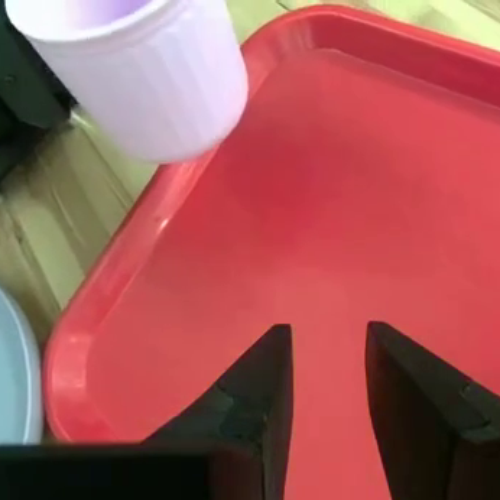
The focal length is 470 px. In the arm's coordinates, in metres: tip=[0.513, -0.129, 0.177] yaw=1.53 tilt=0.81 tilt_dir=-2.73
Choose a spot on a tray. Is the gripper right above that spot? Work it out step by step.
Tray: at (448, 192)
Spot straight below the gripper: (433, 394)
Error right in the image ≈ 0.022 m
Error up in the image ≈ 0.115 m
Image right, in the arm's axes = (cos(yaw), sin(yaw)) = (cos(1.53), sin(1.53)) = (0.041, 0.999)
Image up, in the arm's axes = (-sin(yaw), cos(yaw)) = (-0.999, 0.041)
Move = error right × image right + error up × image up = 0.022 × (0.041, 0.999) + 0.115 × (-0.999, 0.041) = (-0.114, 0.027) m
New position = tip + move = (0.513, -0.129) + (-0.114, 0.027) = (0.399, -0.102) m
Length of the move = √((-0.114)² + 0.027²) = 0.117 m
Lined up (within 0.02 m)? 0.117 ≥ 0.02, so no
